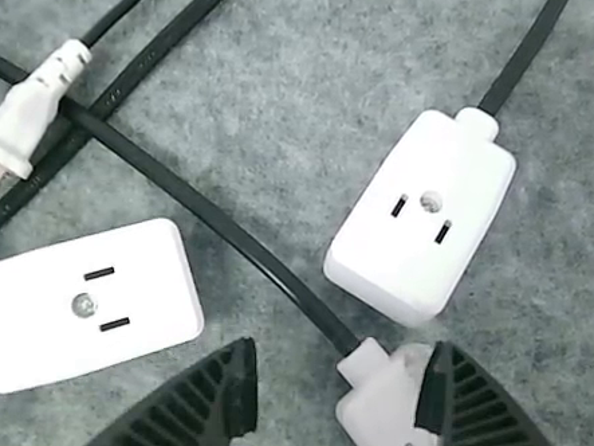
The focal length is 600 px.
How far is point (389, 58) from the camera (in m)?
0.175
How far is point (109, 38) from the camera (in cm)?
17.3
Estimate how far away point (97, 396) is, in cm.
15.7
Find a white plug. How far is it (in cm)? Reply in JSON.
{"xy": [404, 247], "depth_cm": 14.3}
